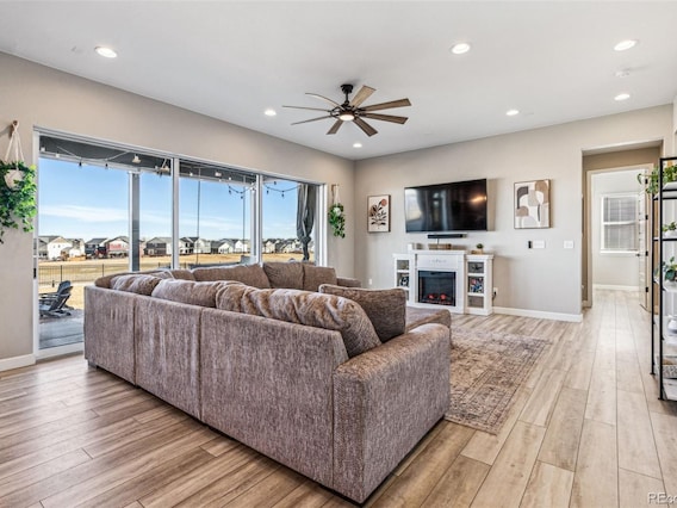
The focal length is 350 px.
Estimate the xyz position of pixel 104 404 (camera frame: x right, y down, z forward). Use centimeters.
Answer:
(-170, 110, 257)

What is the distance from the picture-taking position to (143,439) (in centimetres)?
211

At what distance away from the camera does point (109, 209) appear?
13.7 ft

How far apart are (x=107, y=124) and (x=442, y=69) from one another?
3.67 meters

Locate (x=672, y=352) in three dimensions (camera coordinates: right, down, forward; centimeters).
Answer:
(352, 103, 364)

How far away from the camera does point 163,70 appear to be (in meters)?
3.62

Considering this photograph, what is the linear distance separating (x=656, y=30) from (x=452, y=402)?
3.46 meters

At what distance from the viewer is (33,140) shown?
11.5ft

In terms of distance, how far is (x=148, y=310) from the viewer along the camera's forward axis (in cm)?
258

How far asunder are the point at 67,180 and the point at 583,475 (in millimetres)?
5078

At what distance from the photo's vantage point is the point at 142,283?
2.87 meters

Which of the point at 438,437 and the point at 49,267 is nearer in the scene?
the point at 438,437

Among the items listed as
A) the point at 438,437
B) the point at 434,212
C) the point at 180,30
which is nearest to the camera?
the point at 438,437

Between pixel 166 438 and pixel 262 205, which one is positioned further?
pixel 262 205

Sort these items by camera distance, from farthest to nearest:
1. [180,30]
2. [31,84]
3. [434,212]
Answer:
[434,212] > [31,84] > [180,30]

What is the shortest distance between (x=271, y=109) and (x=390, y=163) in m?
3.06

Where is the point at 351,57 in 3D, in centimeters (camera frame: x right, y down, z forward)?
(12, -185, 330)

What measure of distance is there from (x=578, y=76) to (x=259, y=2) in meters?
3.32

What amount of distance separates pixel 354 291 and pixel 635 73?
13.2ft

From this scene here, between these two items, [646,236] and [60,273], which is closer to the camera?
[60,273]

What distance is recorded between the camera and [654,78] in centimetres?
370

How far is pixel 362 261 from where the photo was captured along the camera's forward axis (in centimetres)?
744

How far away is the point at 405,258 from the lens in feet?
21.5
